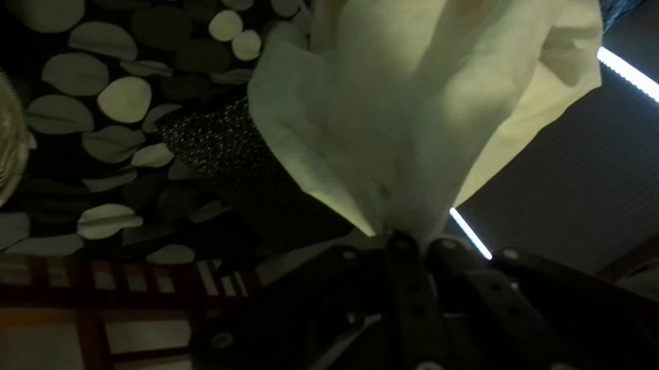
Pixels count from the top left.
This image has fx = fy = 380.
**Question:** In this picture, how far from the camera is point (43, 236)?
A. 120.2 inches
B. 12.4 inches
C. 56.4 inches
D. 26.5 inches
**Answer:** D

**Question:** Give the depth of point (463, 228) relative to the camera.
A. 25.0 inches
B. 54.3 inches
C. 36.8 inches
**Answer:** B

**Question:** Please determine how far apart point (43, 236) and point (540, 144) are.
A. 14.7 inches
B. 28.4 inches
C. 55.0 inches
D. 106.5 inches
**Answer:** C

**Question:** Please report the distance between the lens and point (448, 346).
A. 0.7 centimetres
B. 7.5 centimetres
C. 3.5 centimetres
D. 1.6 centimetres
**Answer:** B

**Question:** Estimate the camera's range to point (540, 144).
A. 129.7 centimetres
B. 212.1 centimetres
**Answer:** A

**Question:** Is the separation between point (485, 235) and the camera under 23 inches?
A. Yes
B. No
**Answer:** B

